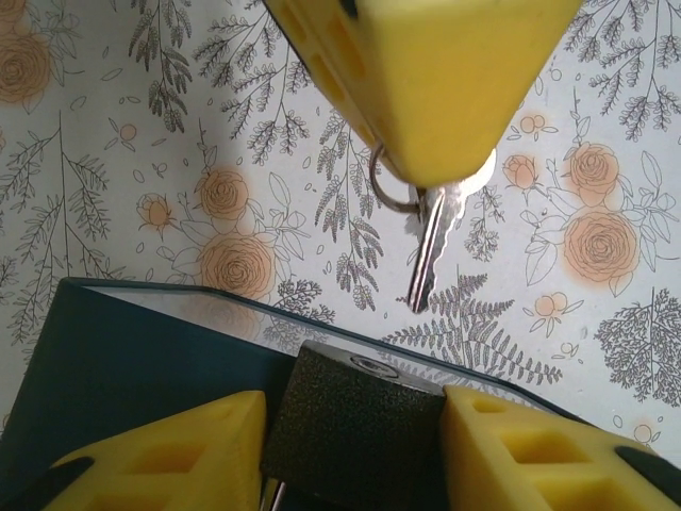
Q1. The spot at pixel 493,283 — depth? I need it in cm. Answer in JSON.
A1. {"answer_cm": 21.9}

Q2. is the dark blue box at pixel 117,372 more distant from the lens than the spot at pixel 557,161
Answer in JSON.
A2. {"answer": false}

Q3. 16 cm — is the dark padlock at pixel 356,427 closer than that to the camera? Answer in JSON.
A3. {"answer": true}

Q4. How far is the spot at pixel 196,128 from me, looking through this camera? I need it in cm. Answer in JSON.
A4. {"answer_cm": 22.8}

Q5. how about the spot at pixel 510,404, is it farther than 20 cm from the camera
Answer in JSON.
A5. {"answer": false}

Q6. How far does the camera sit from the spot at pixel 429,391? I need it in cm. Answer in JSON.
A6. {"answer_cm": 8.5}

